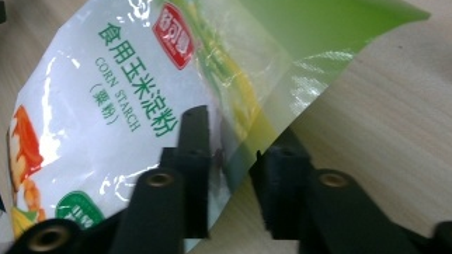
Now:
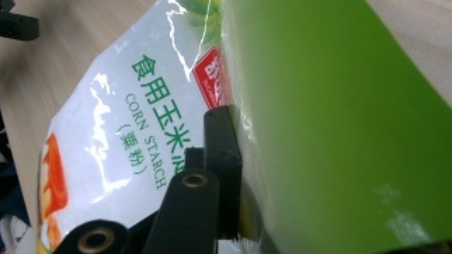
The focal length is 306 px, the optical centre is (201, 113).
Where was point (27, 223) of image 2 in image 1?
[1, 209]
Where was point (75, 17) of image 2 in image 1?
[42, 4]
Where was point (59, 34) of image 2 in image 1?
[27, 22]
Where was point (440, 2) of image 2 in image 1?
out of view
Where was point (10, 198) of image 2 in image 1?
out of view
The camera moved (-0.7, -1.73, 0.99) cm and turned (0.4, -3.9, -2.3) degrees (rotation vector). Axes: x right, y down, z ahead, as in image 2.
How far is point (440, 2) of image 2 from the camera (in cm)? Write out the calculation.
Same point in image 1: out of view, so can't triangulate
Depth ~ 13.4 cm
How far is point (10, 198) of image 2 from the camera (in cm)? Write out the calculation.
Same point in image 1: out of view, so can't triangulate
Depth ~ 27.2 cm
